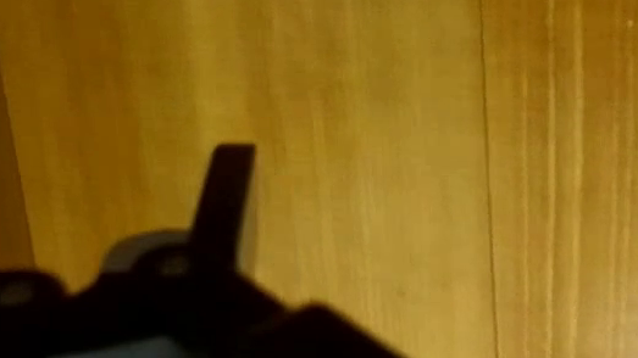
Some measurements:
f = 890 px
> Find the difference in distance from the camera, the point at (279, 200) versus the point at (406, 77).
6 cm
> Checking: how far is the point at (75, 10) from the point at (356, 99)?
17 cm
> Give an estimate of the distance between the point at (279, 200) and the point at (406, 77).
9 cm
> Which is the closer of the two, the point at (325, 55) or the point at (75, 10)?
the point at (325, 55)
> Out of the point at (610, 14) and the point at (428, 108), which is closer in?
the point at (610, 14)
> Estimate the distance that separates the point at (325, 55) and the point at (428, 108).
5 cm
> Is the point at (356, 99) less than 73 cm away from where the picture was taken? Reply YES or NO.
YES
